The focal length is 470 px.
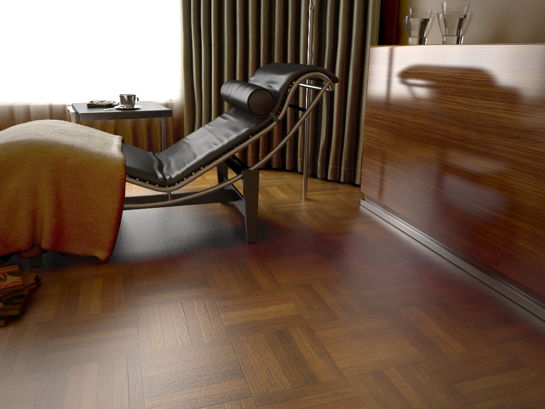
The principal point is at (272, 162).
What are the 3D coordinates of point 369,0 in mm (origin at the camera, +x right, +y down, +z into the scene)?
(592, -989, 2883)

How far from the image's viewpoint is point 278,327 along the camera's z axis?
4.90ft

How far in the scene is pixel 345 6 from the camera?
2.94 meters

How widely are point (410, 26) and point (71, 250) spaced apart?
1.86 meters

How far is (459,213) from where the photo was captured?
6.27 feet

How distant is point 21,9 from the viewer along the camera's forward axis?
3280 mm

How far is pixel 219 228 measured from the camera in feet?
7.63

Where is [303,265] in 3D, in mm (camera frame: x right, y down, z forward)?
(126, 425, 1934)

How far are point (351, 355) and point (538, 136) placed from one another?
0.92 m

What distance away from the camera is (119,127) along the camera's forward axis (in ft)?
12.0

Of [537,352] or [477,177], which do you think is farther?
[477,177]

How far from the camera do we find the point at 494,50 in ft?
5.55

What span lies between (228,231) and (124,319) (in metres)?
0.82

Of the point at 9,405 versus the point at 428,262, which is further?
the point at 428,262

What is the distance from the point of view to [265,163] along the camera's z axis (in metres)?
3.49

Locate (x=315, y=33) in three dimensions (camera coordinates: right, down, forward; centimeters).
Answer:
(28, -84, 308)

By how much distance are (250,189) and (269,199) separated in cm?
71

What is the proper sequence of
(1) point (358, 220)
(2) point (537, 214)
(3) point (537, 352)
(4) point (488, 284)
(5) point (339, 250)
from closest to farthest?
(3) point (537, 352)
(2) point (537, 214)
(4) point (488, 284)
(5) point (339, 250)
(1) point (358, 220)

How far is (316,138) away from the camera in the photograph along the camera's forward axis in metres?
3.27

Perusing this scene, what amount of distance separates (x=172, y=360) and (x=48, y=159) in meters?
0.94

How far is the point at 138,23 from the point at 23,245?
219cm

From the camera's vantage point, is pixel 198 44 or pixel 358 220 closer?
pixel 358 220

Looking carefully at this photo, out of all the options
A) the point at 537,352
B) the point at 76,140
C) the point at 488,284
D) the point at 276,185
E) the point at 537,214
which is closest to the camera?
the point at 537,352
